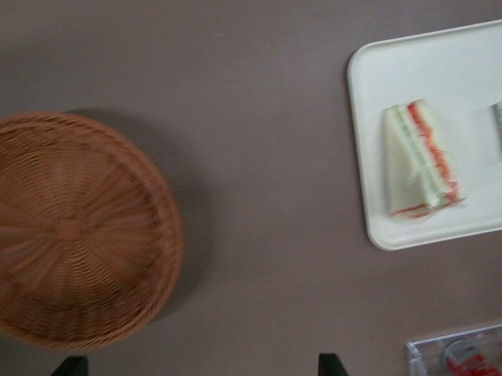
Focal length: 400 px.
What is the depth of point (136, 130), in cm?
49.8
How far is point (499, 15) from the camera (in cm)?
48.5
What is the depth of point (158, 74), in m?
0.484
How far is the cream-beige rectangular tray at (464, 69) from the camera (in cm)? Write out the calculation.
Actual size ≈ 26.9 cm
Edges: (460, 28), (497, 229)
Size in pixels = sqrt((497 - 460)^2 + (229 - 28)^2) = 204 px
Depth = focal length * actual size / size in pixels = 400 * 26.9 / 204 = 52.7 cm
